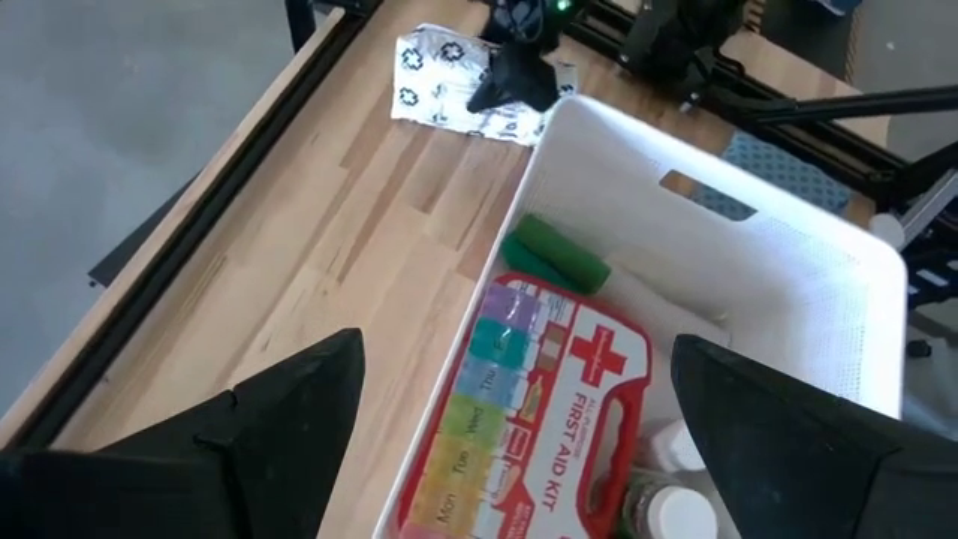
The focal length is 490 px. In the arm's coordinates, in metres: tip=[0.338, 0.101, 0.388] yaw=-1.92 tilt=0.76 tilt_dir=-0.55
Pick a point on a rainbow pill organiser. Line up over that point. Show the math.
Rainbow pill organiser: at (472, 419)
Going straight down, the gripper lands at: (427, 440)
Error right in the picture: about 0.033 m
Error up in the picture: about 0.015 m
Picture right, in the arm's axes = (cos(yaw), sin(yaw)) = (cos(-1.92), sin(-1.92)) = (-0.342, -0.940)
Picture up, in the arm's axes = (-sin(yaw), cos(yaw)) = (0.940, -0.342)
Move = error right * picture right + error up * picture up = 0.033 * (-0.342, -0.940) + 0.015 * (0.940, -0.342) = (0.003, -0.036) m
Goal = tip + move = (0.338, 0.101) + (0.003, -0.036) = (0.341, 0.065) m
Distance to move = sqrt(0.003^2 + (-0.036)^2) = 0.036 m
Lined up to begin with (within 0.02 m)? 0.036 >= 0.02, so no
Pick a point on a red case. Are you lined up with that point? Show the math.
Red case: at (577, 404)
Going straight down, the gripper lands at: (427, 440)
Error right in the picture: about 0.128 m
Error up in the picture: about 0.032 m
Picture right, in the arm's axes = (cos(yaw), sin(yaw)) = (cos(-1.92), sin(-1.92)) = (-0.342, -0.940)
Picture up, in the arm's axes = (-sin(yaw), cos(yaw)) = (0.940, -0.342)
Move = error right * picture right + error up * picture up = 0.128 * (-0.342, -0.940) + 0.032 * (0.940, -0.342) = (-0.014, -0.131) m
Goal = tip + move = (0.338, 0.101) + (-0.014, -0.131) = (0.324, -0.030) m
Distance to move = sqrt((-0.014)^2 + (-0.131)^2) = 0.132 m
Lined up (within 0.02 m)? 0.132 >= 0.02, so no
